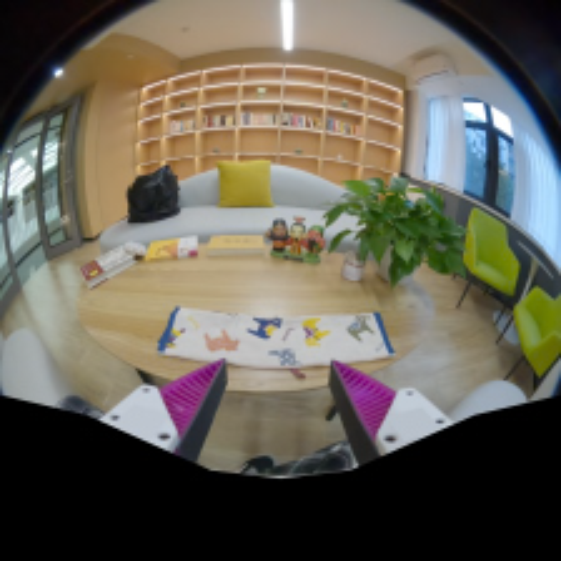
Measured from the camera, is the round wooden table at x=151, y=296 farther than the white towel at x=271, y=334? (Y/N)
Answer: Y.
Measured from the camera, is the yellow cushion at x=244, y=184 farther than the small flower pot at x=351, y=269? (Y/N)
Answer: Y.
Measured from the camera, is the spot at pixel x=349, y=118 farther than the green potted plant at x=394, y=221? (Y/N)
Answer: Y.
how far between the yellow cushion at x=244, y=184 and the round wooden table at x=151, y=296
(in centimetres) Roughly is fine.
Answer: 122 centimetres.
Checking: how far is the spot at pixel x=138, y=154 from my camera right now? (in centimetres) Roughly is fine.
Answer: 224 centimetres.
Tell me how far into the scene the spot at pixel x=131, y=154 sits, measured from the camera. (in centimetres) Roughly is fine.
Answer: 212 centimetres.
